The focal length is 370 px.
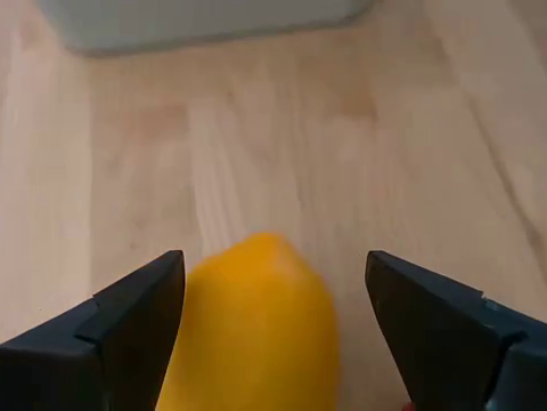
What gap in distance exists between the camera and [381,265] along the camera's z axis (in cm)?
10.2

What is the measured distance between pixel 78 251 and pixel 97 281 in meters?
0.016

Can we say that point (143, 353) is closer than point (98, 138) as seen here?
Yes

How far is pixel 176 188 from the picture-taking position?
0.162 metres

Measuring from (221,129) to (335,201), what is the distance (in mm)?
63

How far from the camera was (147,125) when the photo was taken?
17.3 centimetres

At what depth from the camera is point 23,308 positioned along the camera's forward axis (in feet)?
0.457

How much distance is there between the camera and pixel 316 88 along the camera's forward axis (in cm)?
18.5

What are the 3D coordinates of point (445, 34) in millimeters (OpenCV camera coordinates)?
(90, -90, 202)

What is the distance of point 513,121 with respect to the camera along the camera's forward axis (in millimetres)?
184

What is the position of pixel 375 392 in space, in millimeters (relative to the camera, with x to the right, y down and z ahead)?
(37, 68, 137)

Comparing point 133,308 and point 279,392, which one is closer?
point 133,308

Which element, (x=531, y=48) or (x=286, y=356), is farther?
(x=531, y=48)

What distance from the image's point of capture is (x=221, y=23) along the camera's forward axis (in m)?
0.192

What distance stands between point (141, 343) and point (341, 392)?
3.65 inches

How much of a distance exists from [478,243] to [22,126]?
0.214m

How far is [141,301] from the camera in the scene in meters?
0.071

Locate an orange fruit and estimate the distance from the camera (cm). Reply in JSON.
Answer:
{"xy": [253, 325], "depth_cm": 10.5}
